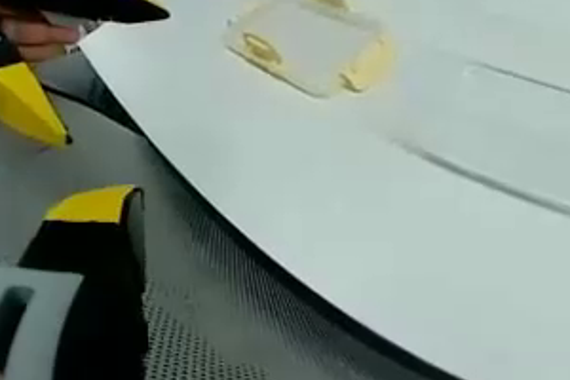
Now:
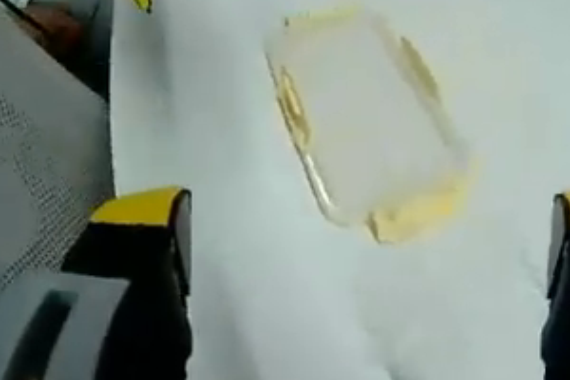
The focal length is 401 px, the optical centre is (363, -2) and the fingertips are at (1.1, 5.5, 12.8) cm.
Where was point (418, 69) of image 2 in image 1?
out of view
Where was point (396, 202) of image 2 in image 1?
[351, 67]
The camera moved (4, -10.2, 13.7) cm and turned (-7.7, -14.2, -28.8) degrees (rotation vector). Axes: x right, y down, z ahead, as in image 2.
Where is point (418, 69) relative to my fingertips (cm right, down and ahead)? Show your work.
Same point in image 1: out of view, so can't triangulate
Depth ~ 31.5 cm
Right of the camera ~ 4.5 cm
Down from the camera ~ 5.7 cm
Offset = (right, down, depth) - fingertips = (4.5, 5.7, 31.5) - (1.1, 5.5, 12.8) = (3.4, 0.2, 18.7) cm
Would the fingertips close on that exact spot? no
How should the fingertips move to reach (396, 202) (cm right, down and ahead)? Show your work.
Same point in image 1: (351, 67)
Lens distortion: too large to triangulate
Depth ~ 23.1 cm
Right of the camera ~ 2.1 cm
Down from the camera ~ 13.0 cm
Offset = (right, down, depth) - fingertips = (2.1, 13.0, 23.1) - (1.1, 5.5, 12.8) = (1.0, 7.5, 10.3) cm
Would the fingertips close on that exact spot? no
